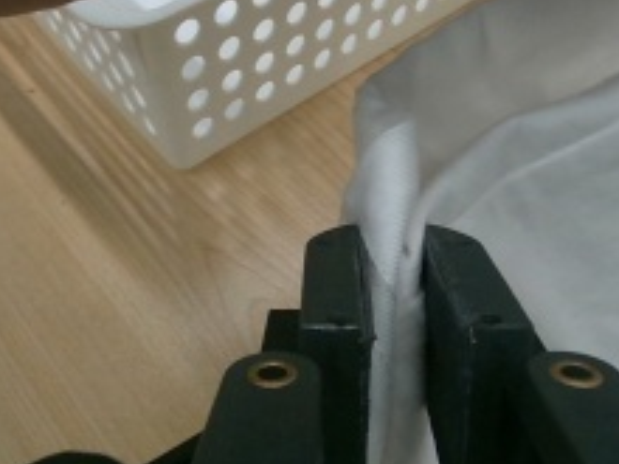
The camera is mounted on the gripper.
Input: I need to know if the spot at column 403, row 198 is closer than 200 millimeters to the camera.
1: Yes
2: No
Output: 1
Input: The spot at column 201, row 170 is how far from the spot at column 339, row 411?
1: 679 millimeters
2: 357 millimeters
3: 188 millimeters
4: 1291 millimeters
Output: 3
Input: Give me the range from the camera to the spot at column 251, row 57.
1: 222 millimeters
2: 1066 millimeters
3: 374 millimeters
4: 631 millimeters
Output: 1
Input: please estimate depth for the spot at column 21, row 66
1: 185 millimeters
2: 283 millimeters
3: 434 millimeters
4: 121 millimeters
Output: 2
